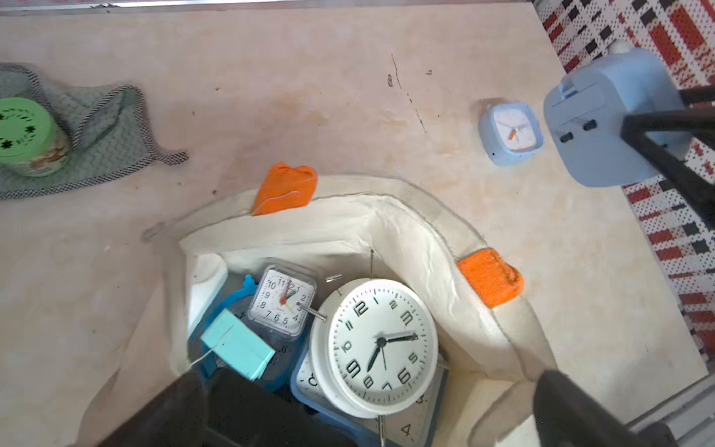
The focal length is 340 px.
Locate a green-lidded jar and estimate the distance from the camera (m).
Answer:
[17, 134], 0.363 m

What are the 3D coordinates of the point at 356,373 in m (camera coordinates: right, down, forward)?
(0.000, 0.118, 0.298)

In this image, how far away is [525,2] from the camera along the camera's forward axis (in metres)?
0.684

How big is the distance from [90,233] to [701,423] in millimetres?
861

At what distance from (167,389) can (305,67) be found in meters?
0.509

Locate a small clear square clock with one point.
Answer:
(282,300)

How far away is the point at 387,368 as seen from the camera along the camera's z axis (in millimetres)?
307

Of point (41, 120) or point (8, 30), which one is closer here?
point (41, 120)

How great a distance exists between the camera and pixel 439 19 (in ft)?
2.004

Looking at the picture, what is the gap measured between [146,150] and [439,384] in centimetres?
43.0

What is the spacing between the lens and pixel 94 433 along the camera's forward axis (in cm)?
24.7

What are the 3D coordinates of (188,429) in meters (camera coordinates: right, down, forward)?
(-0.044, 0.050, 0.094)

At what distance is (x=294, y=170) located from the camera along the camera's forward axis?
218mm

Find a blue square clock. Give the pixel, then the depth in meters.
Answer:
(409,430), 0.339 meters

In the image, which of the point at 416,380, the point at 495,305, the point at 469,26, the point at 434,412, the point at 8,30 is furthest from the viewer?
the point at 469,26

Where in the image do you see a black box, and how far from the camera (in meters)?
[278,440], 0.294 meters

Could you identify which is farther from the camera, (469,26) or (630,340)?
(469,26)

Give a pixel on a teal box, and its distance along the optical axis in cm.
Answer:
[237,343], 32.0 cm

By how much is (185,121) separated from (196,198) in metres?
0.105

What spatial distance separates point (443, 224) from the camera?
25.9 cm

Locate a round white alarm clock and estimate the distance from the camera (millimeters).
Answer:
(380,346), 310 millimeters

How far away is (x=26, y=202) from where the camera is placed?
39.6 centimetres

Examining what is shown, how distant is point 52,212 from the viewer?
0.399m
